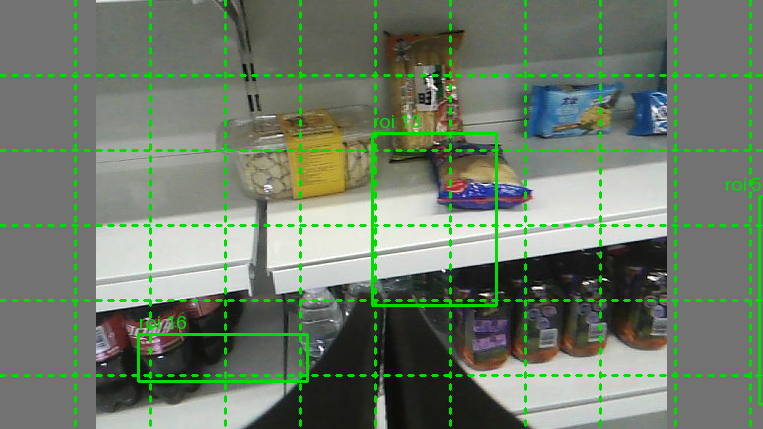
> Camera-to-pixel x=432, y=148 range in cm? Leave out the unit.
79.0
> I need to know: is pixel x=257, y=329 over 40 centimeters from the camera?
yes
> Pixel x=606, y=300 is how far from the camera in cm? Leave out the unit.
78.5
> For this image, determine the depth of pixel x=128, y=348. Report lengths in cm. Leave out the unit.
72.9
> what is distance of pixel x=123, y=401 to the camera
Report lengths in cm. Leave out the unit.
74.6
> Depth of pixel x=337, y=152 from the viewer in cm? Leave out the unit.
66.6
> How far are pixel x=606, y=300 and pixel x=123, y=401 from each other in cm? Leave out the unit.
76.2
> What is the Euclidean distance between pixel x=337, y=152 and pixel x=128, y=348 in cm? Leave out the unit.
42.5
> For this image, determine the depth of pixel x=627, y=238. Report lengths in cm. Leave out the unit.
61.0
